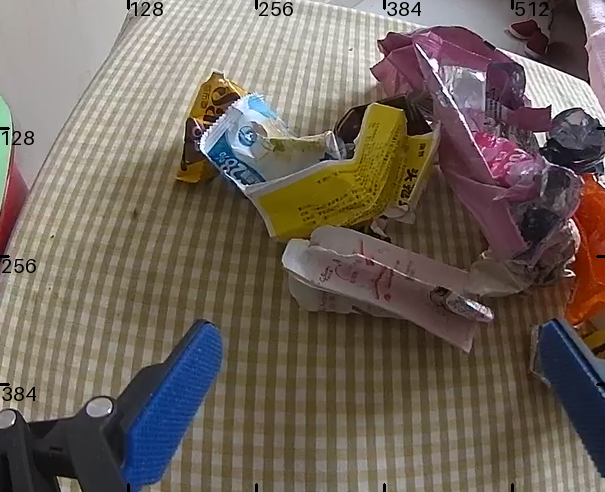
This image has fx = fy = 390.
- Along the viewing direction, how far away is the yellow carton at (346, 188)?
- It's about 190 millimetres away.
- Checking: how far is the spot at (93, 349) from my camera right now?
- About 185 millimetres from the camera.
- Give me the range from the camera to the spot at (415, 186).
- It's about 194 millimetres away.
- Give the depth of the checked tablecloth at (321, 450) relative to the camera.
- I'd estimate 176 millimetres.
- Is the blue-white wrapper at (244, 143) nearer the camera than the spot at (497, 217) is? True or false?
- false
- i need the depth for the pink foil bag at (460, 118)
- Close to 188 millimetres.
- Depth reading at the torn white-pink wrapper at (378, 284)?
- Roughly 186 millimetres from the viewpoint.
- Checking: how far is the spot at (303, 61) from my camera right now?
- The depth is 308 millimetres.
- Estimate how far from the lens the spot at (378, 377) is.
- 197 millimetres.
